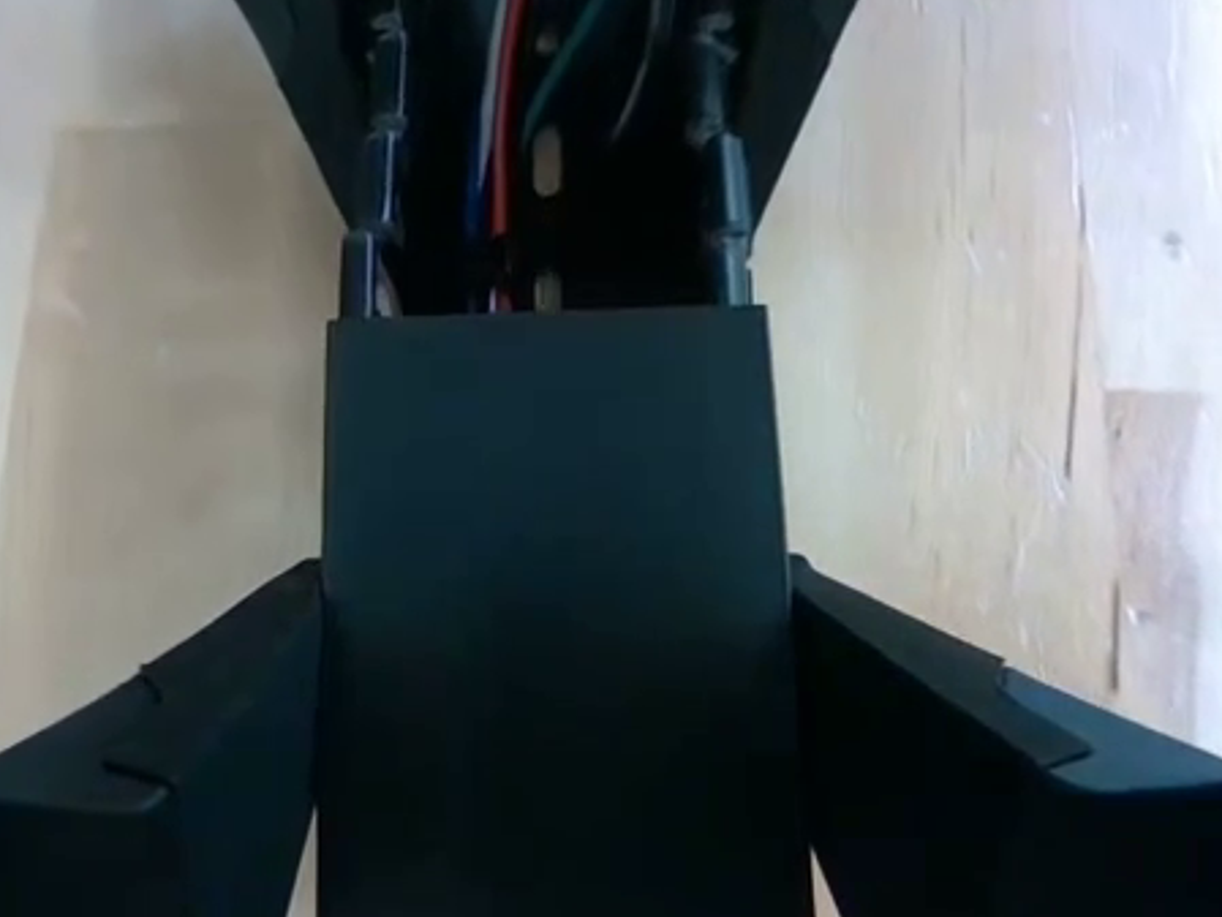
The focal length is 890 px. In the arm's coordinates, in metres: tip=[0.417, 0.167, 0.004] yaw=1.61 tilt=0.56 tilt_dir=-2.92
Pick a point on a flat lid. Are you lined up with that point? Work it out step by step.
Flat lid: pixel (556, 646)
Where the gripper would land: (578, 611)
Offset right in the picture ≈ -0.002 m
Offset up in the picture ≈ -0.004 m
Picture right, in the arm's axes = (cos(yaw), sin(yaw)) = (cos(1.61), sin(1.61)) = (-0.039, 0.999)
Picture up, in the arm's axes = (-sin(yaw), cos(yaw)) = (-0.999, -0.039)
Move = offset right × picture right + offset up × picture up = -0.002 × (-0.039, 0.999) + (-0.004) × (-0.999, -0.039) = (0.004, -0.002) m
Goal = tip + move = (0.417, 0.167) + (0.004, -0.002) = (0.421, 0.165) m
Length of the move = √(0.004² + (-0.002)²) = 0.004 m
Lined up (within 0.02 m)? 0.004 < 0.02, so yes
